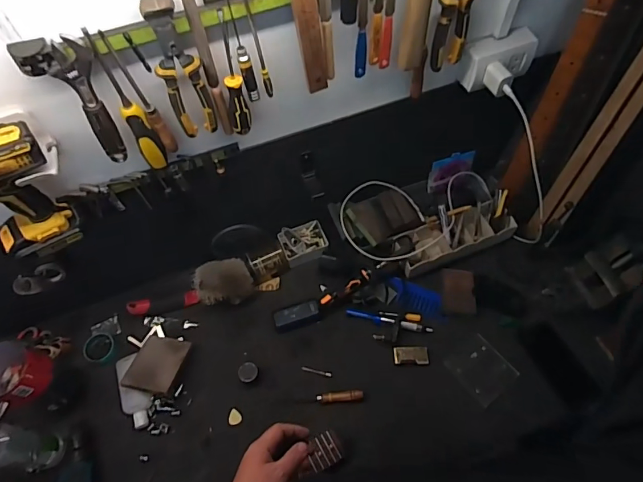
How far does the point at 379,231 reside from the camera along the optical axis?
993 millimetres

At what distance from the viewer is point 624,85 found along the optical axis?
0.702 meters

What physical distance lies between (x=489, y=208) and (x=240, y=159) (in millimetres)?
581

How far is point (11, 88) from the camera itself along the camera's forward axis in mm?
536

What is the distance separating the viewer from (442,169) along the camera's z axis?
1.031 meters

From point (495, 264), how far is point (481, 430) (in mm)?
368

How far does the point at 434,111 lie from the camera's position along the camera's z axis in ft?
3.342

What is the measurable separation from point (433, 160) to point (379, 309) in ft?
1.285

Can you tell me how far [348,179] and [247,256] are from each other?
297 millimetres

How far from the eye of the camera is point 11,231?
653 mm

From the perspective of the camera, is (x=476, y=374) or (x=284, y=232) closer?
(x=476, y=374)

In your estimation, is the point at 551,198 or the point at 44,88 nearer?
the point at 44,88

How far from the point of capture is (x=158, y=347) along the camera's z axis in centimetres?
92.4

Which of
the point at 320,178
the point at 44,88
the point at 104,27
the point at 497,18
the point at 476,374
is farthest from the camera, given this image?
the point at 320,178

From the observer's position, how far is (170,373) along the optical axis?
2.887 feet

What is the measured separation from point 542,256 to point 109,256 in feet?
3.222

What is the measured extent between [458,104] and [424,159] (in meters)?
0.145

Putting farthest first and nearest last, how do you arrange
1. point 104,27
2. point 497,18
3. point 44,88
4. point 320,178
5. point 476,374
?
point 320,178, point 476,374, point 497,18, point 44,88, point 104,27

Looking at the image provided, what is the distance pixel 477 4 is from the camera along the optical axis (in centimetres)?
73.2

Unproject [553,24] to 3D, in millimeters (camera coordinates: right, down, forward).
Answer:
(423, -395, 793)

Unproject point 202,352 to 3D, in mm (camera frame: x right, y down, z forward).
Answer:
(-257, 241, 941)

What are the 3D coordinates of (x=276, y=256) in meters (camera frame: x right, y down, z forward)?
(-0.103, 0.035, 1.001)

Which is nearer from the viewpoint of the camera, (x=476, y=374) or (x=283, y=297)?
(x=476, y=374)
